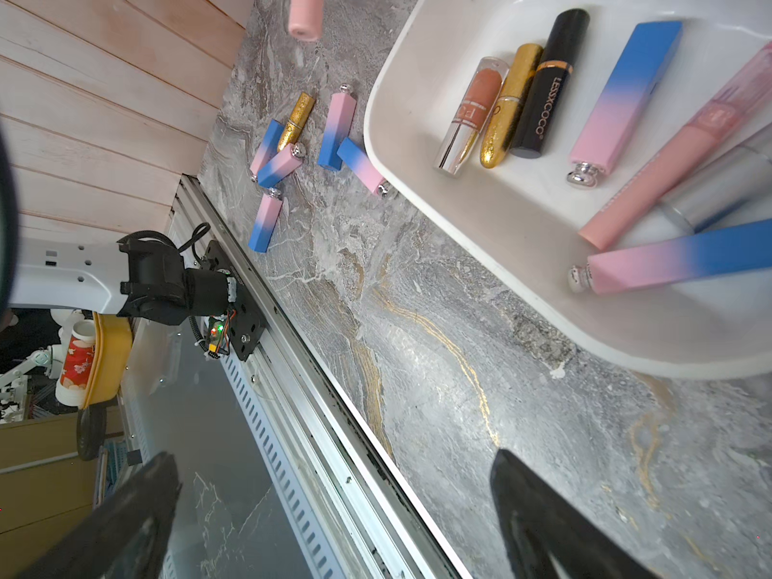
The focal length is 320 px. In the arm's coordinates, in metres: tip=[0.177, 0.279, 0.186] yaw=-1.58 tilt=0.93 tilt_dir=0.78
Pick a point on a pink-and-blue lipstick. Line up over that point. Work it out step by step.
Pink-and-blue lipstick: pixel (703, 258)
Going straight down, the gripper lands at: (517, 395)
Gap right in the image ≈ 0.089 m
Gap up in the image ≈ 0.072 m
Image right, in the arm's axes = (cos(yaw), sin(yaw)) = (cos(-1.58), sin(-1.58)) = (-0.009, -1.000)
Image up, in the arm's axes = (-sin(yaw), cos(yaw)) = (1.000, -0.009)
Move = gap right * image right + gap up * image up = 0.089 * (-0.009, -1.000) + 0.072 * (1.000, -0.009) = (0.071, -0.090) m
New position = tip + move = (0.177, 0.279) + (0.071, -0.090) = (0.248, 0.189) m
Length of the move = sqrt(0.071^2 + (-0.090)^2) = 0.115 m
Lined up before the move (within 0.02 m)? 0.115 >= 0.02, so no
